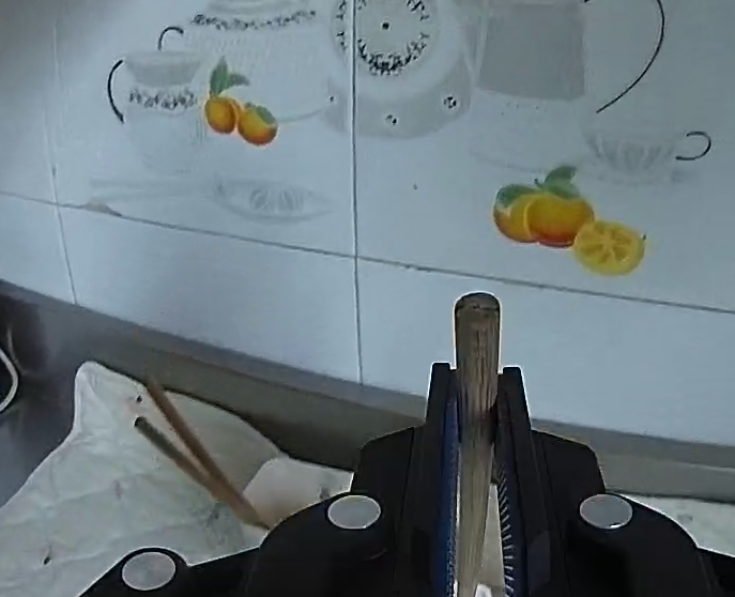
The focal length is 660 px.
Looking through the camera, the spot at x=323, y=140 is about 44.6 cm away.
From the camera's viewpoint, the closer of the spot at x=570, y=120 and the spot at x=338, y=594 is the spot at x=338, y=594.
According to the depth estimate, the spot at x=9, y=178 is 61.7 cm from the camera.
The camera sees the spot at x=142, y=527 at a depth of 52.0 cm.
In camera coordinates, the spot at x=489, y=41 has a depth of 37.0 cm.
